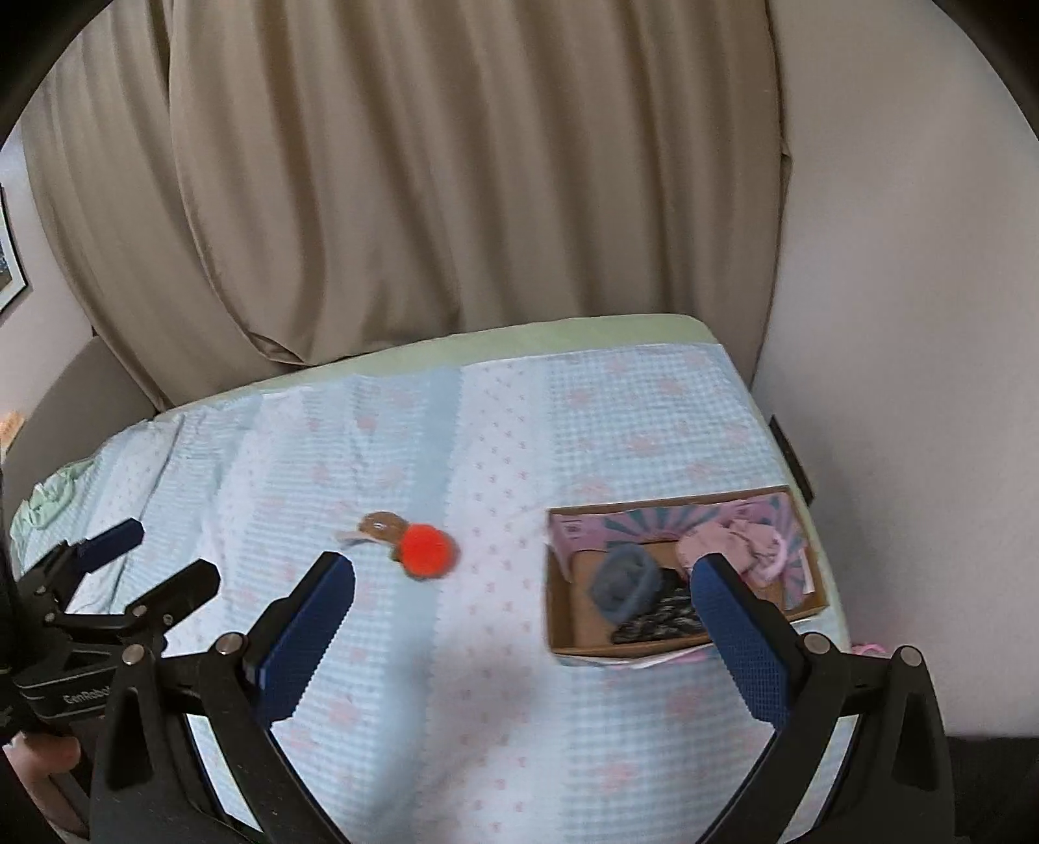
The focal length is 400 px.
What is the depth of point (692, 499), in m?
0.43
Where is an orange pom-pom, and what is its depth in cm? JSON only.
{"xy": [427, 549], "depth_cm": 51.2}
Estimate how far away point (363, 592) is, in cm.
51.8
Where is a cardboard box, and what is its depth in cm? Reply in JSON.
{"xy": [578, 634], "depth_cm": 43.3}
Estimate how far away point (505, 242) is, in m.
0.82
